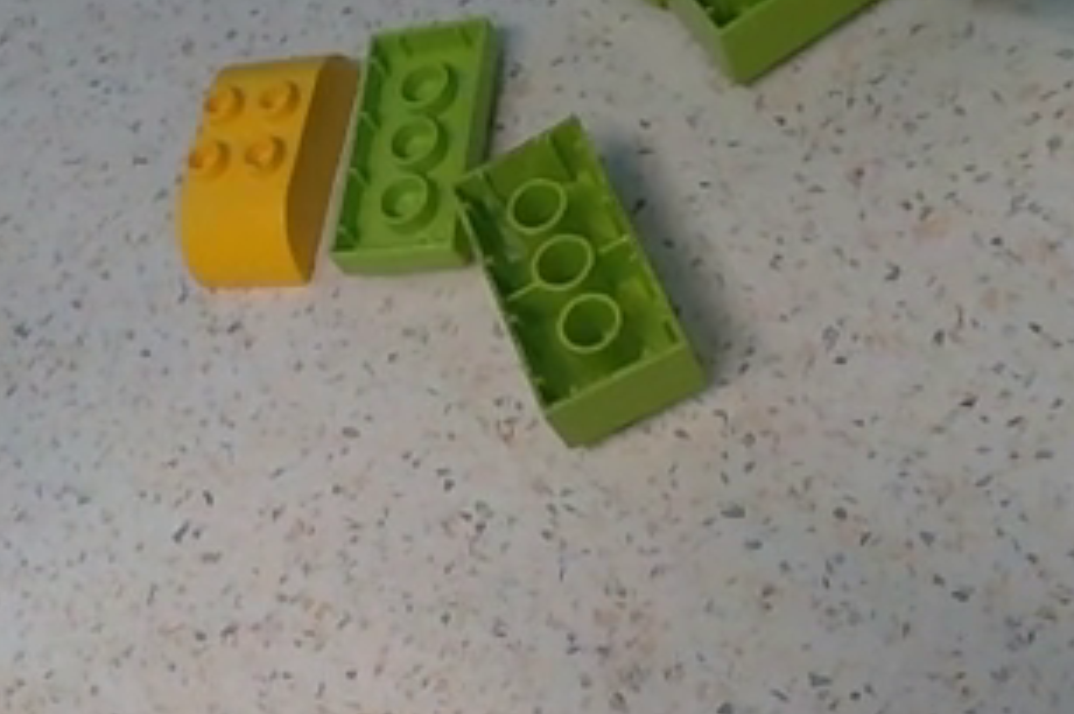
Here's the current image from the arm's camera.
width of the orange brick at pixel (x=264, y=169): 4cm
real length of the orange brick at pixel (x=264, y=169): 6cm
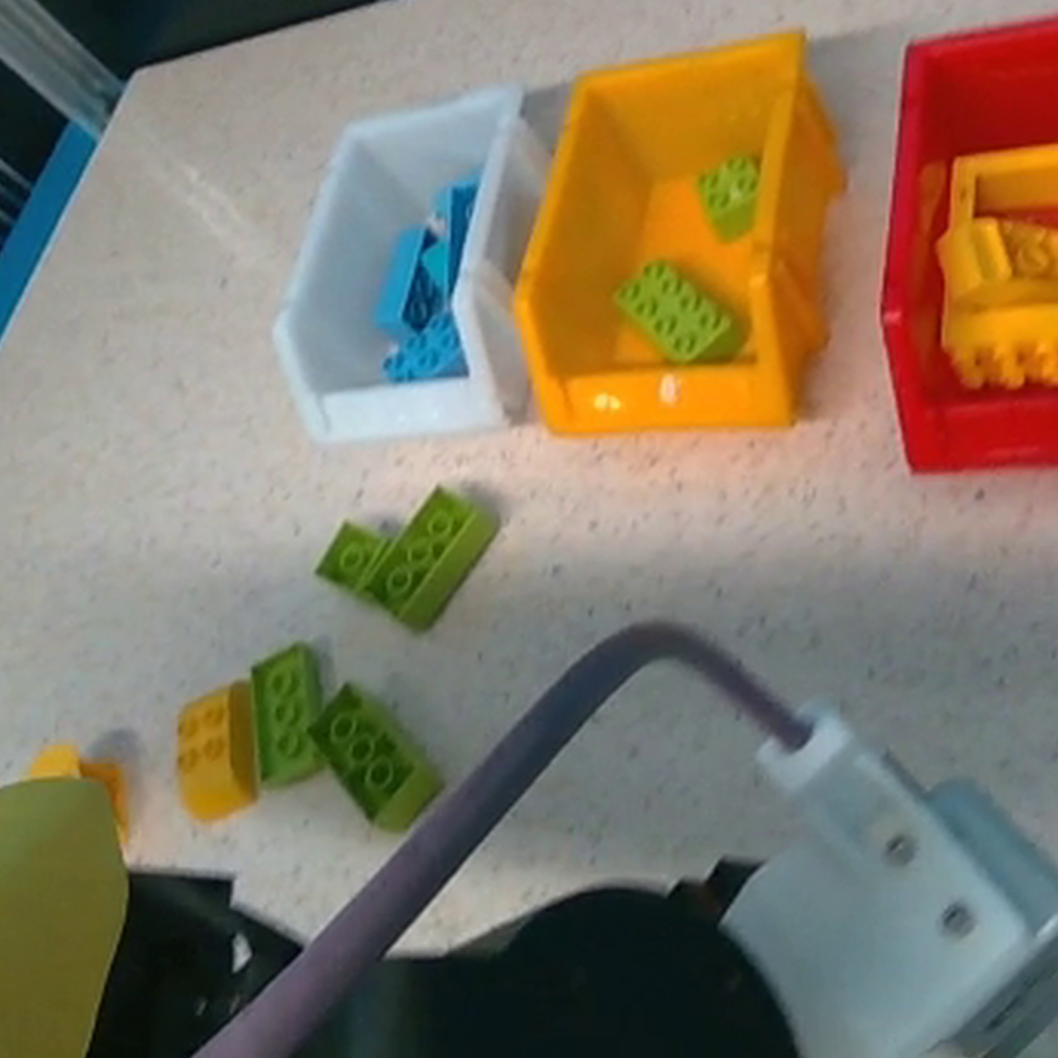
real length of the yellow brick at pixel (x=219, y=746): 6cm
